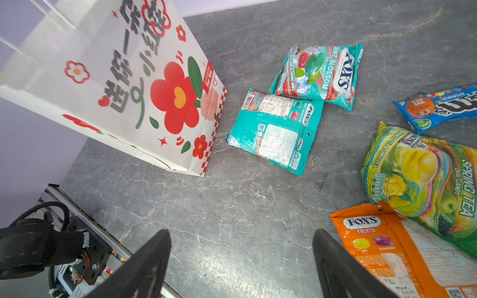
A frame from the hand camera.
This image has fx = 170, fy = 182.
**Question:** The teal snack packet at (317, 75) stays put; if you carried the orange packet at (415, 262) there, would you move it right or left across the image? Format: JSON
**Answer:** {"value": "left"}

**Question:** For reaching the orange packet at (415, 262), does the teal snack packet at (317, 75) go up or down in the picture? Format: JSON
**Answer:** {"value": "down"}

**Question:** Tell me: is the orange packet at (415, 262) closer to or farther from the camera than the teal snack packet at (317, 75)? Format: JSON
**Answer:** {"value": "closer"}

